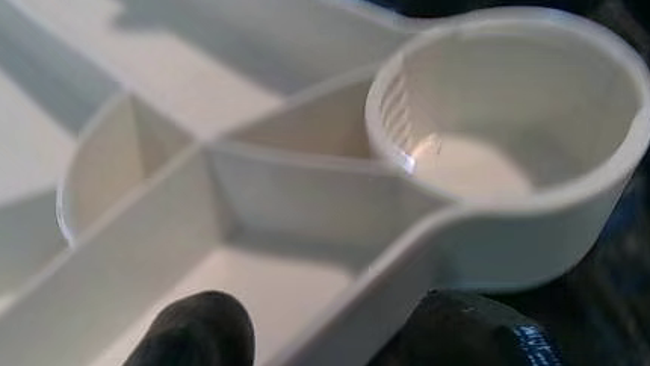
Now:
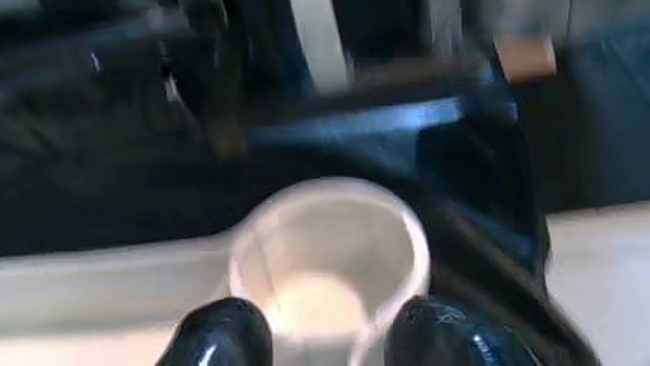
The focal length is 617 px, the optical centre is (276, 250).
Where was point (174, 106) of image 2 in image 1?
out of view
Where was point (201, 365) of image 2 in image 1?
on the gripper
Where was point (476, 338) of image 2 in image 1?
on the gripper
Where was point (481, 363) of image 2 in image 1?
on the gripper
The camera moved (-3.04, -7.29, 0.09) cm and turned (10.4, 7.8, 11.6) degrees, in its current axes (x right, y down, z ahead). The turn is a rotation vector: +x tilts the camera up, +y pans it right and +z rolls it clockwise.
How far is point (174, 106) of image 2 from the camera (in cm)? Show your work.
Same point in image 1: out of view, so can't triangulate
Depth ≈ 15.7 cm
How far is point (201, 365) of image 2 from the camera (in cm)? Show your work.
Same point in image 1: it moves with the camera, so can't triangulate
Depth ≈ 7.5 cm
